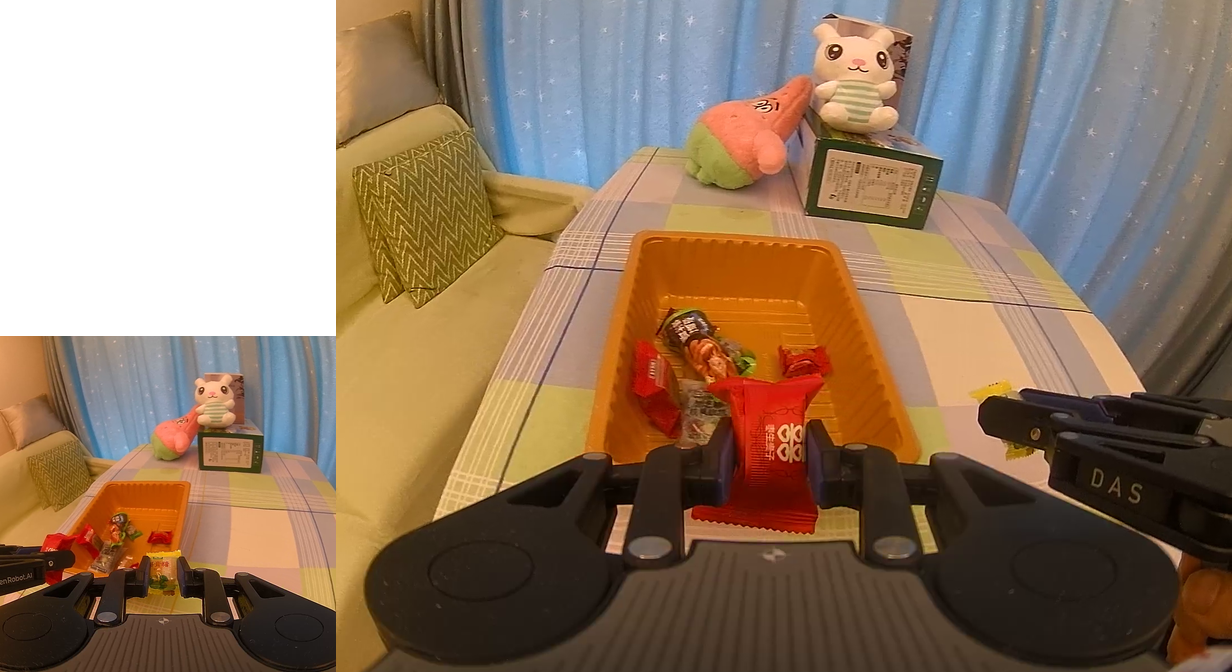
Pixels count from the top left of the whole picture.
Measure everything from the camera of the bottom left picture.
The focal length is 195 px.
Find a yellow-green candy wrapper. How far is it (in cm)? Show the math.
Position in the image: (163, 571)
Edges: (163, 551), (168, 595)
Span in the image = √((168 − 163)² + (595 − 551)²) = 44 px
Physical span ≈ 3.3 cm
Depth = focal length × physical span ÷ span in the image = 195 × 3.3 ÷ 44 = 14.6 cm
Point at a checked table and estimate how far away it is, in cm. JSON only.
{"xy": [267, 529], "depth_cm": 37.5}
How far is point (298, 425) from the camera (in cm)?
63.3
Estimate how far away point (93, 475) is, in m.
1.370
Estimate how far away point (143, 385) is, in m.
0.880
